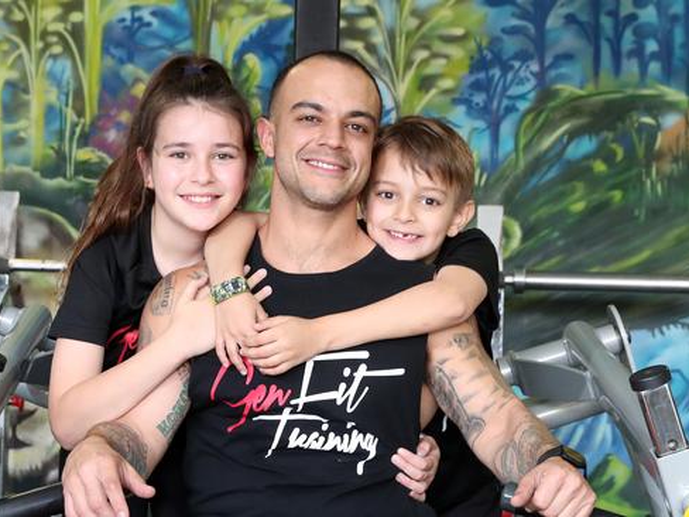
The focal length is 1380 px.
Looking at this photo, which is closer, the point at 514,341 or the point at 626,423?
the point at 626,423

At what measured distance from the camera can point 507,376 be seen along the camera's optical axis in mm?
3006

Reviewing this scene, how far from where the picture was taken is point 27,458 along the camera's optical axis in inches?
160

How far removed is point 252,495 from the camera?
95.7 inches

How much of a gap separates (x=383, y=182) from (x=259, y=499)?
0.68m

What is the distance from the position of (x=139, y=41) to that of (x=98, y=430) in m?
1.85

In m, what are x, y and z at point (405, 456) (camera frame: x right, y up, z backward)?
(0.11, -0.35, -2.46)

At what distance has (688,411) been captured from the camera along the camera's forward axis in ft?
13.3

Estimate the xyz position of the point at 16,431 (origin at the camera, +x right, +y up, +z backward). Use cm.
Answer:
(-97, -51, -406)

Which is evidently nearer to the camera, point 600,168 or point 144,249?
point 144,249

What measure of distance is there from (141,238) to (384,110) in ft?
4.52

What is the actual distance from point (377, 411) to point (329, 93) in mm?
600

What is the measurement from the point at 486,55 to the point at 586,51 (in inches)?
11.4

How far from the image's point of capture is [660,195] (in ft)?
13.2

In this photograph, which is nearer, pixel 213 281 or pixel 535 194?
pixel 213 281

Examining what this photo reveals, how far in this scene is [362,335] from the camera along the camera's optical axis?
2431 millimetres

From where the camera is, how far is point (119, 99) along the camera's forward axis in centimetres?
397

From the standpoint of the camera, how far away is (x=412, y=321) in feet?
8.10

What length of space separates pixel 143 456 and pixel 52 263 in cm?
94

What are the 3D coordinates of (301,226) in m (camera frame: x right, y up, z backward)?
(-0.08, 0.06, -2.59)

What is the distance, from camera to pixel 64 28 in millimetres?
3971
